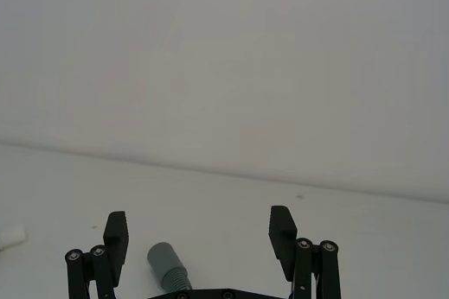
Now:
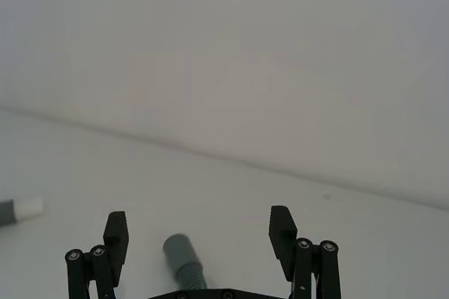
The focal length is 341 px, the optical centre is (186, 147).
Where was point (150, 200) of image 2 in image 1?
[131, 216]
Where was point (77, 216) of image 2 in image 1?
[60, 238]
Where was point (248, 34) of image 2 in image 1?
[210, 52]
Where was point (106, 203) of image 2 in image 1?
[88, 223]
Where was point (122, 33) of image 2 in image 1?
[91, 59]
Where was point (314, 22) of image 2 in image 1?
[268, 37]
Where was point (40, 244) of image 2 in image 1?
[25, 268]
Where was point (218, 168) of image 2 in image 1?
[194, 181]
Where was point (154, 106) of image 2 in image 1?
[127, 127]
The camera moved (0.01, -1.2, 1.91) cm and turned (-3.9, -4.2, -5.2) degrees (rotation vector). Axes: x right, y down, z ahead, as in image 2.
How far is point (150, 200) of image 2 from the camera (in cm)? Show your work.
In image 1: (131, 216)
Lens distortion: small
With the camera's turn undone = (131, 216) rotated by (3.9, 4.2, 5.2) degrees = (152, 188)
Shift in y = 188 − 200 = -12 px
Pixels from centre = 188 − 147 = 41 px
Depth = (focal length × move down − pixels from centre × move ahead) / shift = (341 × (-1.2) − 41 × 1.91) / (-12) = (-409.2 − 78.31) / (-12) = -487.51 / (-12) = 40.6 cm
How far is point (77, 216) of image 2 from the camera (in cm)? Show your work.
In image 1: (60, 238)
Lens distortion: small
With the camera's turn undone = (60, 238) rotated by (3.9, 4.2, 5.2) degrees = (83, 202)
Shift in y = 202 − 216 = -14 px
Pixels from centre = 202 − 147 = 55 px
Depth = (focal length × move down − pixels from centre × move ahead) / shift = (341 × (-1.2) − 55 × 1.91) / (-14) = (-409.2 − 105.05) / (-14) = -514.25 / (-14) = 36.7 cm
